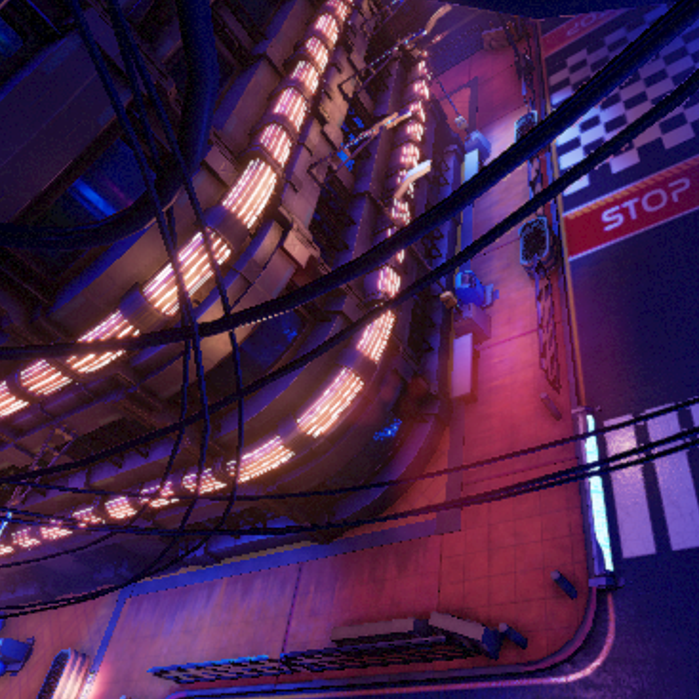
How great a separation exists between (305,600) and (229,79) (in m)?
14.3

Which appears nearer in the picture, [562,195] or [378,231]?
[378,231]

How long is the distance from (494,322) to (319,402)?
26.2ft

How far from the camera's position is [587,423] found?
15.3 m

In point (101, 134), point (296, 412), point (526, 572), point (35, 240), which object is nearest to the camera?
point (35, 240)

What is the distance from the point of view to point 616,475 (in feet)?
46.2

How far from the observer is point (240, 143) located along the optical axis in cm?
1470

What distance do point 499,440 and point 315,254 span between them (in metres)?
7.21

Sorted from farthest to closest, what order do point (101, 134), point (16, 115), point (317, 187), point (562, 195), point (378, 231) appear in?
point (562, 195) → point (378, 231) → point (317, 187) → point (101, 134) → point (16, 115)

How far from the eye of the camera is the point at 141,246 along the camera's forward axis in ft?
41.3

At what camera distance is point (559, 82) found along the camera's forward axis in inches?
1123

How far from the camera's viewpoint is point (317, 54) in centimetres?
1763

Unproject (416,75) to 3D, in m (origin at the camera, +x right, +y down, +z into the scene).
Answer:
(2.81, -11.03, 25.39)

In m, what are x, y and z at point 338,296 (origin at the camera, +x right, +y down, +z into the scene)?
(-0.23, -1.33, 15.93)

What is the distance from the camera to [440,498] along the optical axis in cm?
1674

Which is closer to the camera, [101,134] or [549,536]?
[101,134]

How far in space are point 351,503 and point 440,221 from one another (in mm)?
16168

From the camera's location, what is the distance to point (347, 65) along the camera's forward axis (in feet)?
70.2

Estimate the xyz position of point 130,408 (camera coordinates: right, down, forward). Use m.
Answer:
(-4.99, 1.41, 14.47)

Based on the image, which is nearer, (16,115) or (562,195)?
(16,115)

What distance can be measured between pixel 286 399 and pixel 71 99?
741cm

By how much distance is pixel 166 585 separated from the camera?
21988 mm

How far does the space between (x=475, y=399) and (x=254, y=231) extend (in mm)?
8253
